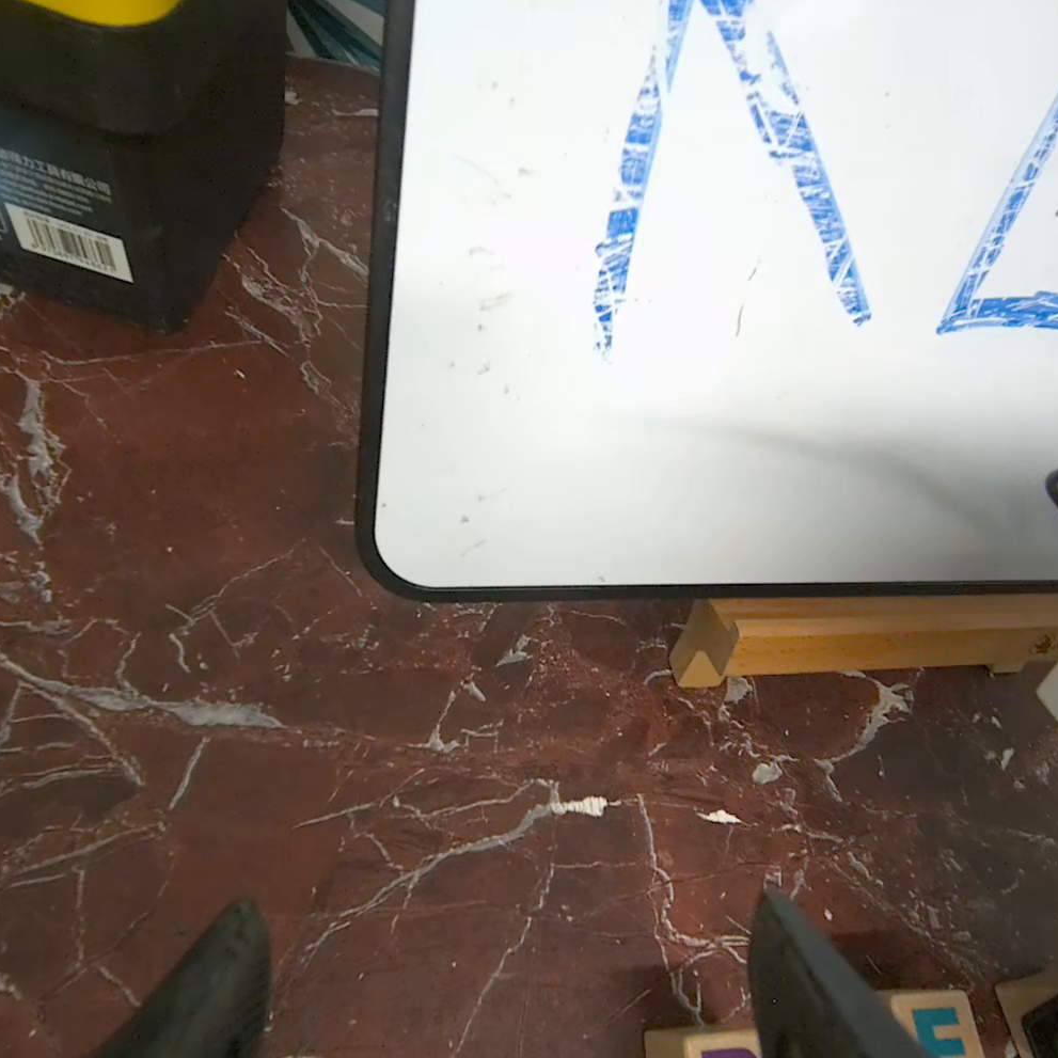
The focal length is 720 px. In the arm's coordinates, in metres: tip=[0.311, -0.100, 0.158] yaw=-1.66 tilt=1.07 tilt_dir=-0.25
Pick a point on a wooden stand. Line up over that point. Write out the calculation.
Wooden stand: pixel (873, 633)
Going straight down, the gripper lands at: (368, 978)
Error right in the image ≈ 0.154 m
Error up in the image ≈ 0.092 m
Image right, in the arm's axes = (cos(yaw), sin(yaw)) = (cos(-1.66), sin(-1.66)) = (-0.089, -0.996)
Image up, in the arm's axes = (-sin(yaw), cos(yaw)) = (0.996, -0.089)
Move = error right * image right + error up * image up = 0.154 * (-0.089, -0.996) + 0.092 * (0.996, -0.089) = (0.078, -0.162) m
New position = tip + move = (0.311, -0.100) + (0.078, -0.162) = (0.389, -0.262) m
Length of the move = sqrt(0.078^2 + (-0.162)^2) = 0.180 m
Lined up already (within 0.02 m)? 0.180 >= 0.02, so no
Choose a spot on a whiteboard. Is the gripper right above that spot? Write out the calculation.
Whiteboard: pixel (887, 192)
Going straight down, the gripper lands at: (368, 978)
Error right in the image ≈ 0.097 m
Error up in the image ≈ 0.155 m
Image right, in the arm's axes = (cos(yaw), sin(yaw)) = (cos(-1.66), sin(-1.66)) = (-0.089, -0.996)
Image up, in the arm's axes = (-sin(yaw), cos(yaw)) = (0.996, -0.089)
Move = error right * image right + error up * image up = 0.097 * (-0.089, -0.996) + 0.155 * (0.996, -0.089) = (0.146, -0.110) m
New position = tip + move = (0.311, -0.100) + (0.146, -0.110) = (0.457, -0.210) m
Length of the move = sqrt(0.146^2 + (-0.110)^2) = 0.183 m
Lined up (within 0.02 m)? 0.183 >= 0.02, so no
